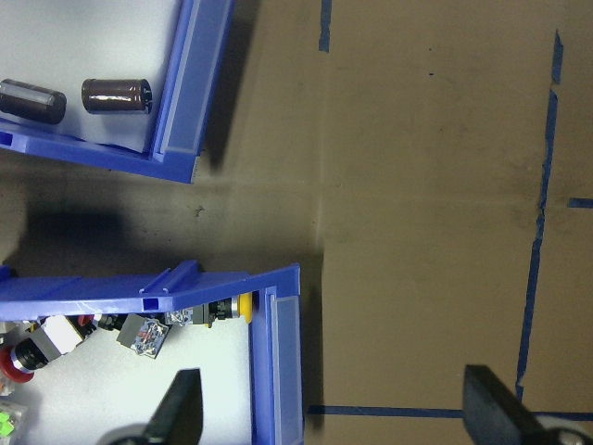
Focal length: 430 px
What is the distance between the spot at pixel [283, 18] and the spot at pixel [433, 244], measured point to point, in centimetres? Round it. 27 centimetres
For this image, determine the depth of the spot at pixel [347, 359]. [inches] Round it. 18 inches or so.
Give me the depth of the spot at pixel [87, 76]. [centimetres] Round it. About 40 centimetres.
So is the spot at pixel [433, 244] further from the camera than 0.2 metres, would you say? yes
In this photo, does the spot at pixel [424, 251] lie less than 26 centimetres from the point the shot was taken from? no
